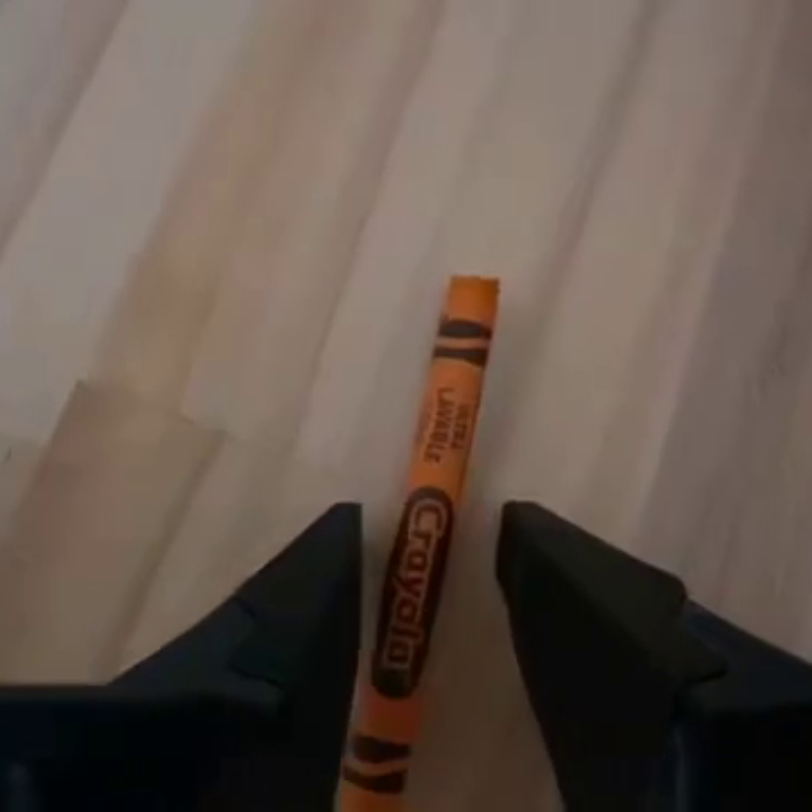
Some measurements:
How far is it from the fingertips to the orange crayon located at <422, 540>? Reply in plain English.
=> The straight-line distance between the gripper tips and the orange crayon located at <422, 540> is 1.3 centimetres.
